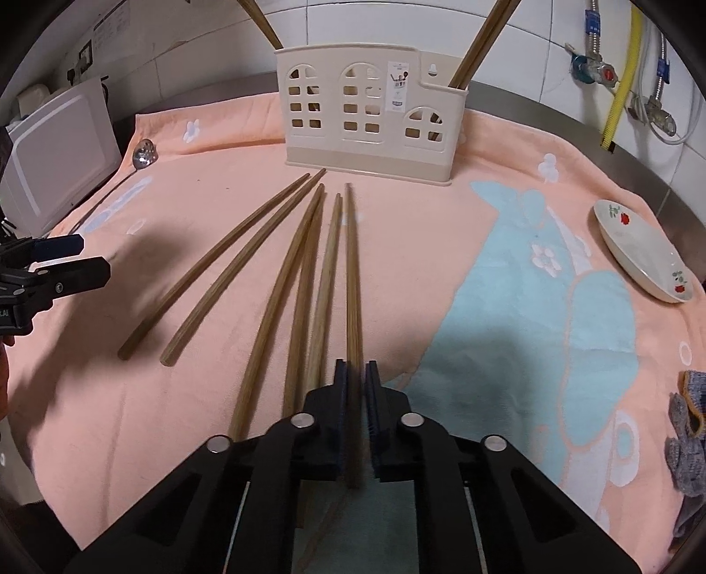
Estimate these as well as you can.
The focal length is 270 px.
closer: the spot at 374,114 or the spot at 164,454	The spot at 164,454.
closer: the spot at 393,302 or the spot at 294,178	The spot at 393,302.
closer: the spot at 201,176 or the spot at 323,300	The spot at 323,300.
